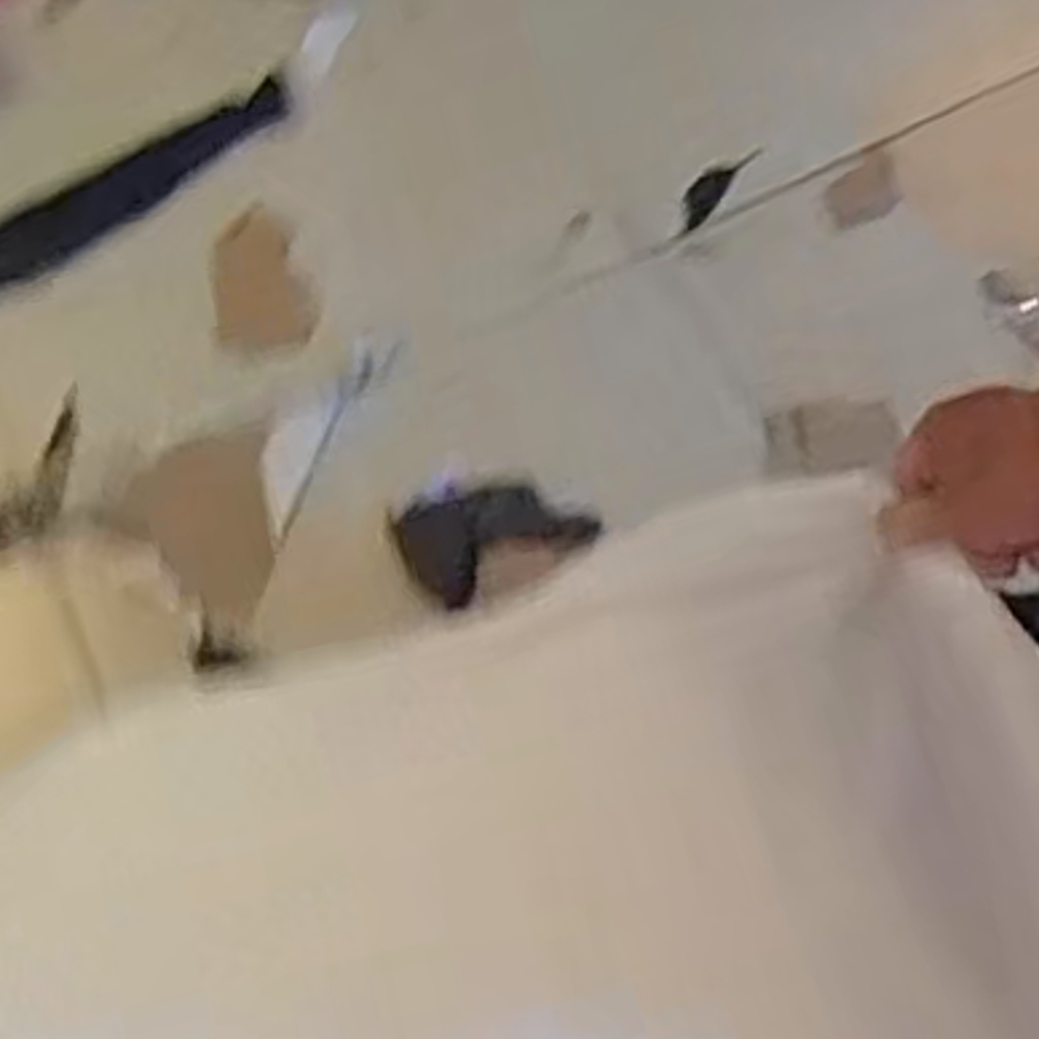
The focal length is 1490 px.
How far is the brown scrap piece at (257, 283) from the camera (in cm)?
138.9
